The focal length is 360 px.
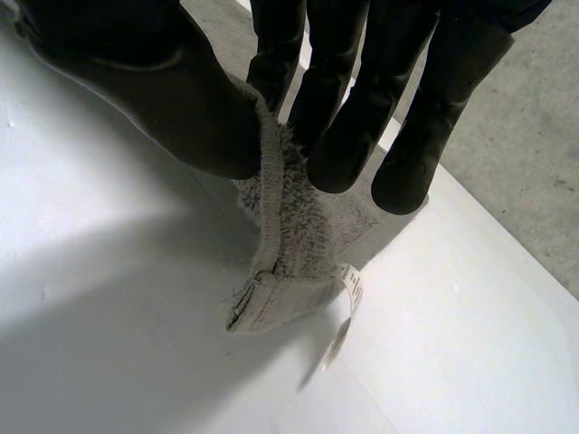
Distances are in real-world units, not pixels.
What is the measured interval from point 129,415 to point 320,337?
0.098 m

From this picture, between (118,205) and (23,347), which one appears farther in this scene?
(118,205)

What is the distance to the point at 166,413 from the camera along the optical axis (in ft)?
0.389

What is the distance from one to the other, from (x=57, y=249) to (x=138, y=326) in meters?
0.043

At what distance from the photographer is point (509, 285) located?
1.355ft

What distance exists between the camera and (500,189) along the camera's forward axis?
1.989 ft

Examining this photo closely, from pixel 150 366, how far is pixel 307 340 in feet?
0.255

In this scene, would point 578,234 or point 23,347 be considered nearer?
point 23,347

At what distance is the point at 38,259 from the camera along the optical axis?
128 millimetres

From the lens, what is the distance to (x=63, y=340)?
0.378ft

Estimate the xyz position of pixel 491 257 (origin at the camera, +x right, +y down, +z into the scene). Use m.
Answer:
(0.258, 0.054, 0.445)

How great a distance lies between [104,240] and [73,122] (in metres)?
0.073

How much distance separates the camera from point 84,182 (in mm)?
160

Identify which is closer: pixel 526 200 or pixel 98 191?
pixel 98 191

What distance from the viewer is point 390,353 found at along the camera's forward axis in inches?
8.20

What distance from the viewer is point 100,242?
14.6cm

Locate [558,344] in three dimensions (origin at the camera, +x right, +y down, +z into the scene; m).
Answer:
(0.295, 0.141, 0.383)
